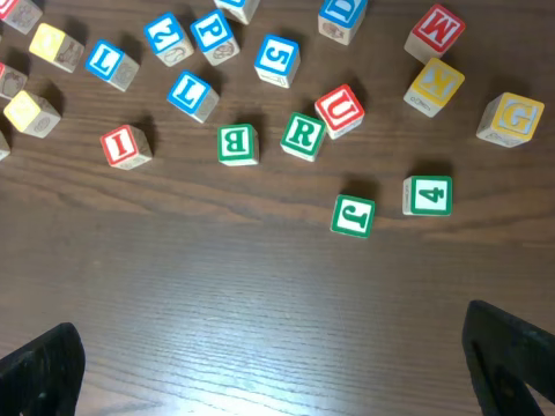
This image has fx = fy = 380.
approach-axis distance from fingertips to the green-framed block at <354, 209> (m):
0.20
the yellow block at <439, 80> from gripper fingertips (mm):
274
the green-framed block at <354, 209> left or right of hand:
right
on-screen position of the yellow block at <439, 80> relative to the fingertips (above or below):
above
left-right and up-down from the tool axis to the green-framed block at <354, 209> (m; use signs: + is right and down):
[0.07, 0.06]
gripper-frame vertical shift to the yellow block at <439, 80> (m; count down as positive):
-0.04
